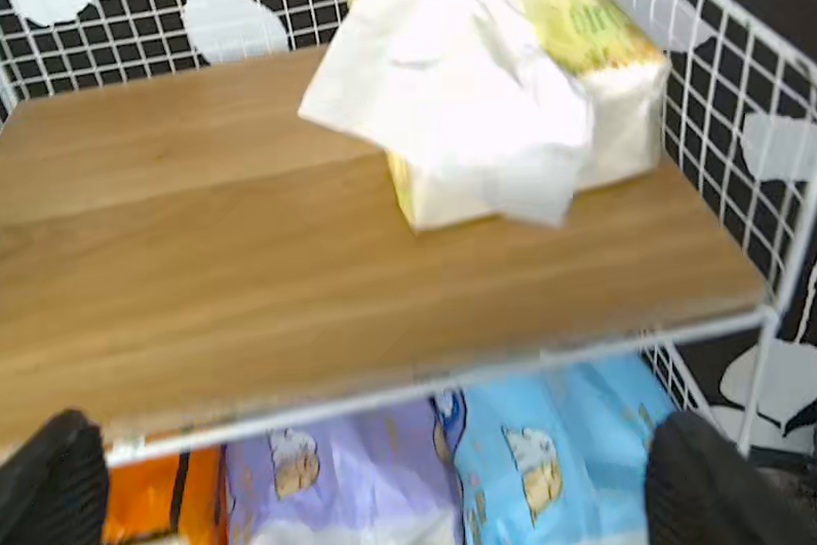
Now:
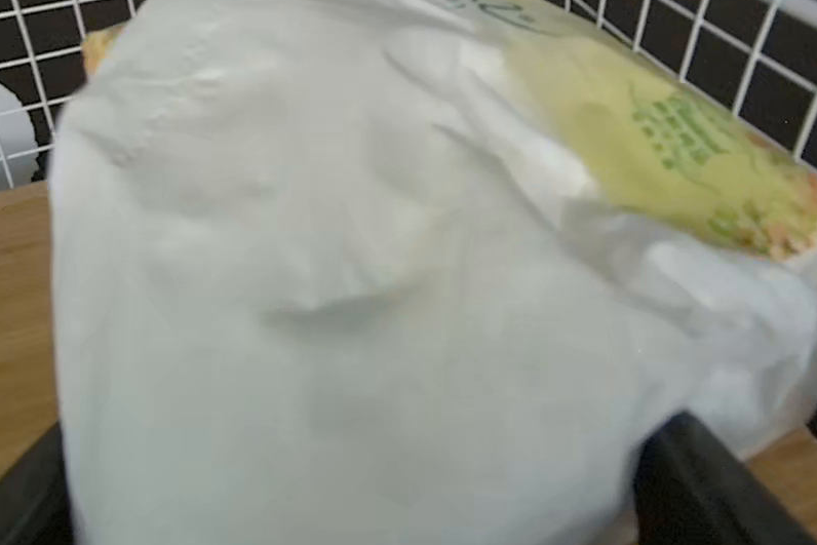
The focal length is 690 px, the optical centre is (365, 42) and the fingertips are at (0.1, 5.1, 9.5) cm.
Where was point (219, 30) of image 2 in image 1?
out of view
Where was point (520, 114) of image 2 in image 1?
[516, 9]
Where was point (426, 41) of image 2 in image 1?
out of view
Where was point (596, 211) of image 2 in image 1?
[530, 48]
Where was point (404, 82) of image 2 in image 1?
out of view
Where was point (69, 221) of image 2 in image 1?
[336, 46]
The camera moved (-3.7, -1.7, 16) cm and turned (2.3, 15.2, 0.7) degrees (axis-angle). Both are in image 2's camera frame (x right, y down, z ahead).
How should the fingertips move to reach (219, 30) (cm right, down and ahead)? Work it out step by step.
Same point in image 1: out of view, so can't triangulate
Depth ~ 11.5 cm
Right of the camera = (x - centre x) * depth / focal length = (219 - 365) * 11.5 / 690 = -2.4 cm
Down from the camera = (y - centre y) * depth / focal length = (30 - 42) * 11.5 / 690 = -0.2 cm
Offset = (right, down, depth) - fingertips = (-2.4, -0.2, 11.5) - (0.1, 5.1, 9.5) = (-2.5, -5.3, 2.0) cm
Between the fingers? no
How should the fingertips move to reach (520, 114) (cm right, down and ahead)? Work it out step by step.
Same point in image 1: (516, 9)
Lens distortion: small
Without the rotation = (516, 9) rotated by (-2.3, -15.2, -0.7) degrees = (330, 37)
Disparity in x = 330 - 520 = -190 px
Pixels from centre = 330 - 365 = -35 px
Depth = (focal length * move right - pixels from centre * move ahead) / disparity = (690 * (-3.7) - (-35) * 16) / (-190) = (-2553 - (-560)) / (-190) = -1993 / (-190) = 10.5 cm
Right of the camera = (x - centre x) * depth / focal length = (520 - 365) * 10.5 / 690 = 2.4 cm
Down from the camera = (y - centre y) * depth / focal length = (114 - 42) * 10.5 / 690 = 1.1 cm
Offset = (right, down, depth) - fingertips = (2.4, 1.1, 10.5) - (0.1, 5.1, 9.5) = (2.3, -4.0, 1.0) cm
Between the fingers? no
